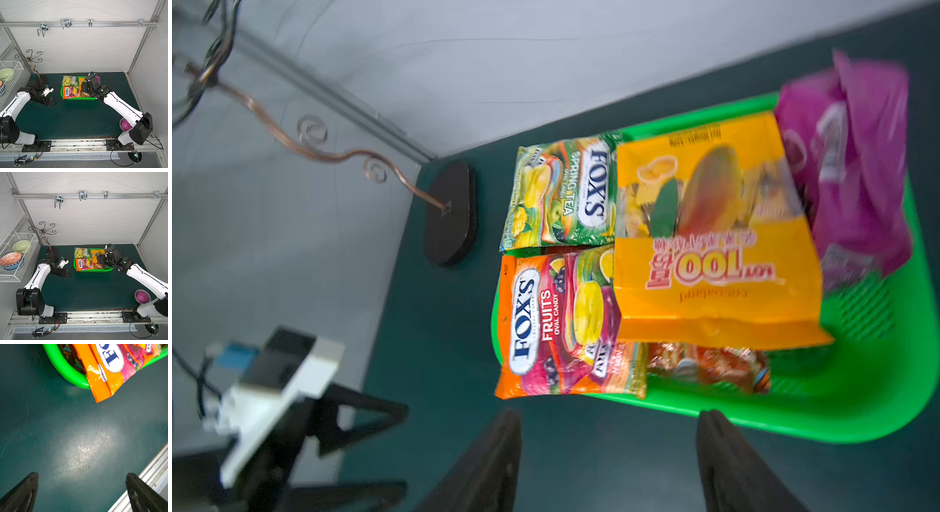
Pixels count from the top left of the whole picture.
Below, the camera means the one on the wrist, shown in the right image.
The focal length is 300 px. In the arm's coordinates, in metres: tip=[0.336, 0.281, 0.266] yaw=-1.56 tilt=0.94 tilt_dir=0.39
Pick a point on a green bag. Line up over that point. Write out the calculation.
Green bag: pixel (564, 192)
Going straight down, the gripper lands at: (713, 402)
Gap right in the image ≈ -0.104 m
Gap up in the image ≈ 0.187 m
Image right, in the arm's axes = (cos(yaw), sin(yaw)) = (cos(-1.56), sin(-1.56)) = (0.011, -1.000)
Image up, in the arm's axes = (-sin(yaw), cos(yaw)) = (1.000, 0.011)
Move = gap right × image right + gap up × image up = -0.104 × (0.011, -1.000) + 0.187 × (1.000, 0.011) = (0.186, 0.106) m
Goal = tip + move = (0.336, 0.281) + (0.186, 0.106) = (0.522, 0.387) m
Length of the move = √(0.186² + 0.106²) = 0.214 m
Lined up already (within 0.02 m)? 0.214 ≥ 0.02, so no
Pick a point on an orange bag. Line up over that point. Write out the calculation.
Orange bag: pixel (564, 326)
Going straight down, the gripper lands at: (713, 402)
Gap right in the image ≈ -0.108 m
Gap up in the image ≈ 0.062 m
Image right, in the arm's axes = (cos(yaw), sin(yaw)) = (cos(-1.56), sin(-1.56)) = (0.011, -1.000)
Image up, in the arm's axes = (-sin(yaw), cos(yaw)) = (1.000, 0.011)
Move = gap right × image right + gap up × image up = -0.108 × (0.011, -1.000) + 0.062 × (1.000, 0.011) = (0.061, 0.109) m
Goal = tip + move = (0.336, 0.281) + (0.061, 0.109) = (0.397, 0.390) m
Length of the move = √(0.061² + 0.109²) = 0.125 m
Lined up already (within 0.02 m)? 0.125 ≥ 0.02, so no
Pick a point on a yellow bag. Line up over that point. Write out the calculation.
Yellow bag: pixel (715, 239)
Going straight down, the gripper lands at: (713, 402)
Gap right in the image ≈ 0.035 m
Gap up in the image ≈ 0.102 m
Image right, in the arm's axes = (cos(yaw), sin(yaw)) = (cos(-1.56), sin(-1.56)) = (0.011, -1.000)
Image up, in the arm's axes = (-sin(yaw), cos(yaw)) = (1.000, 0.011)
Move = gap right × image right + gap up × image up = 0.035 × (0.011, -1.000) + 0.102 × (1.000, 0.011) = (0.102, -0.034) m
Goal = tip + move = (0.336, 0.281) + (0.102, -0.034) = (0.438, 0.247) m
Length of the move = √(0.102² + (-0.034)²) = 0.108 m
Lined up already (within 0.02 m)? 0.108 ≥ 0.02, so no
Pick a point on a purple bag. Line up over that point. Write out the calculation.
Purple bag: pixel (849, 169)
Going straight down, the gripper lands at: (713, 402)
Gap right in the image ≈ 0.117 m
Gap up in the image ≈ 0.131 m
Image right, in the arm's axes = (cos(yaw), sin(yaw)) = (cos(-1.56), sin(-1.56)) = (0.011, -1.000)
Image up, in the arm's axes = (-sin(yaw), cos(yaw)) = (1.000, 0.011)
Move = gap right × image right + gap up × image up = 0.117 × (0.011, -1.000) + 0.131 × (1.000, 0.011) = (0.132, -0.116) m
Goal = tip + move = (0.336, 0.281) + (0.132, -0.116) = (0.468, 0.165) m
Length of the move = √(0.132² + (-0.116)²) = 0.176 m
Lined up already (within 0.02 m)? 0.176 ≥ 0.02, so no
